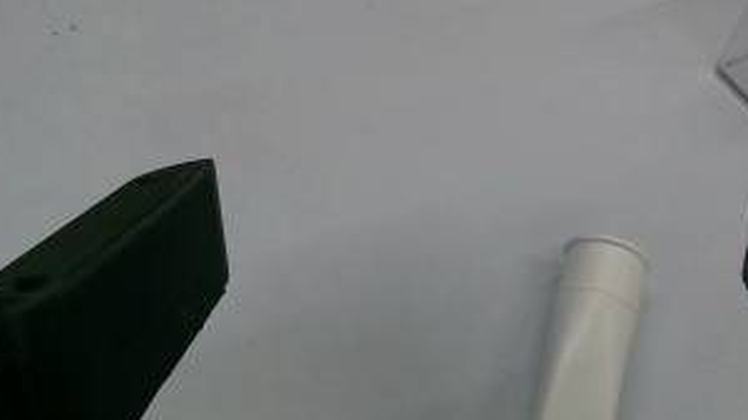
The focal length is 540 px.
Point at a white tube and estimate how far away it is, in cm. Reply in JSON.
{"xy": [605, 269], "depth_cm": 15.8}
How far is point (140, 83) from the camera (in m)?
0.234
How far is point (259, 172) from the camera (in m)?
0.208
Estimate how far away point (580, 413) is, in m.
0.137
